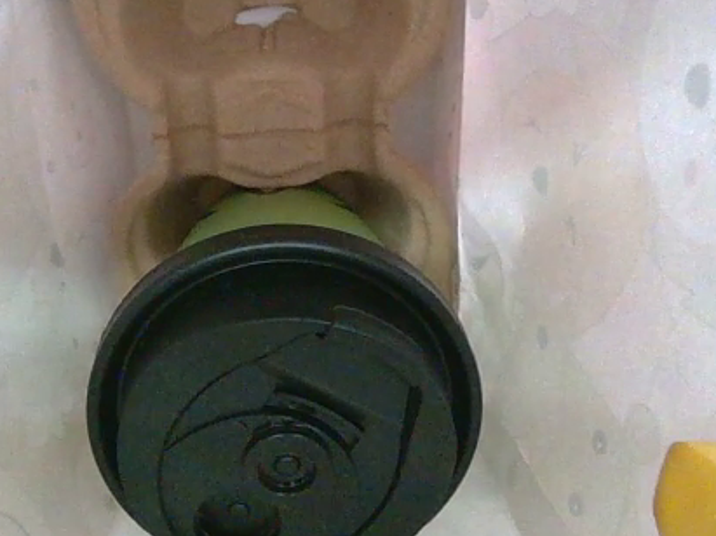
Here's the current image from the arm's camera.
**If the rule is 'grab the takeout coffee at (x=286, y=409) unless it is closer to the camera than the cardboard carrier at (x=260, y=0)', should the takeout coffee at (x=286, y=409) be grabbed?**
no

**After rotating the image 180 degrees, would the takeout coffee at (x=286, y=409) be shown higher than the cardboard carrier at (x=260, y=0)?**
yes

